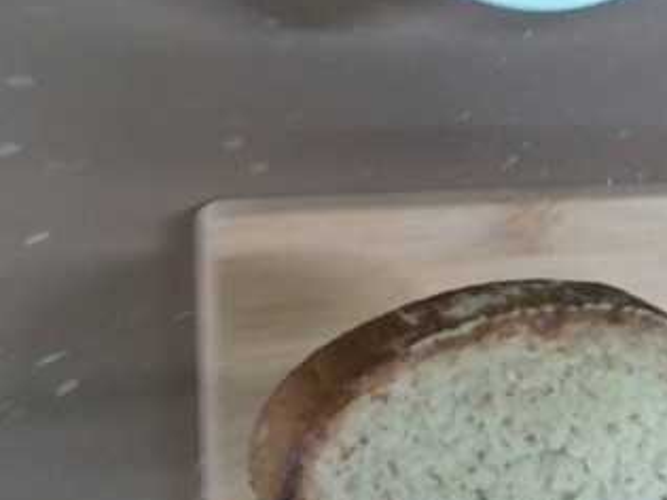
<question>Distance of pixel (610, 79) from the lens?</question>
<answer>25.7 centimetres</answer>
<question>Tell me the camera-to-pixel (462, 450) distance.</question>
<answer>15.1 centimetres</answer>
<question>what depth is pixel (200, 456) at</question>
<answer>25.6 centimetres</answer>
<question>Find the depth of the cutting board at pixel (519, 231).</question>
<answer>24.8 centimetres</answer>
